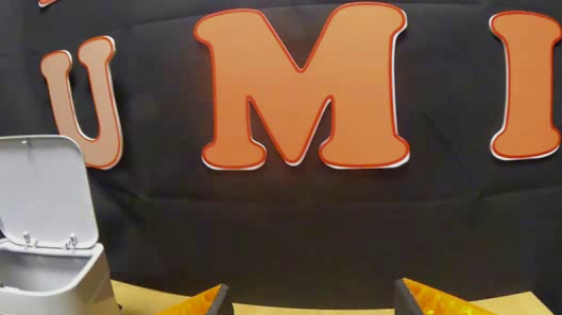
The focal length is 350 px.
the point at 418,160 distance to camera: 0.543 m.
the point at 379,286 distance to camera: 0.638 m.
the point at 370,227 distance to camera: 0.598 m.
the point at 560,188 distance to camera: 0.493 m.
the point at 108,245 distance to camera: 0.759 m.
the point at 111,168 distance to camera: 0.685 m.
